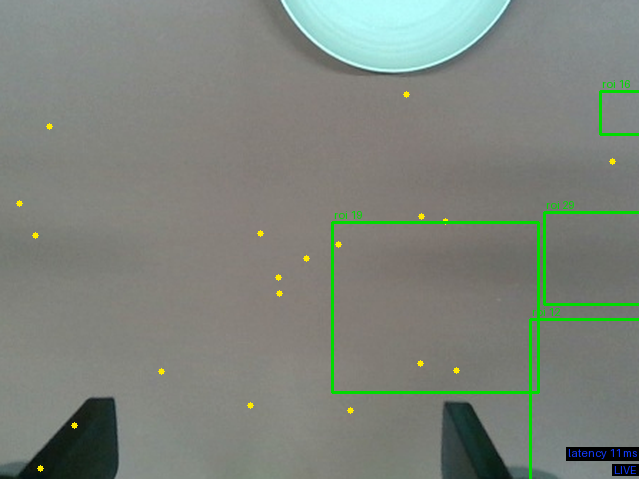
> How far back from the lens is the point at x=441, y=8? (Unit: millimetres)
496 mm
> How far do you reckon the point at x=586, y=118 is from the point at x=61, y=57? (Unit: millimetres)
509 mm
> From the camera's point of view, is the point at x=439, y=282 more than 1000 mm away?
no
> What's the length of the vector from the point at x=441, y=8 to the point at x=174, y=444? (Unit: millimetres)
570 mm
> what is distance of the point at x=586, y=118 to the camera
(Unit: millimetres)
534 mm
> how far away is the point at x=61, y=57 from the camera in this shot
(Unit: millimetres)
513 mm
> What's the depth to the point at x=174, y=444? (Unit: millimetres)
677 mm
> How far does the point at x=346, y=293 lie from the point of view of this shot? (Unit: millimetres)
604 mm
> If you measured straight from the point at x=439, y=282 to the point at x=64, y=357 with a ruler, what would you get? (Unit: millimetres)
429 mm
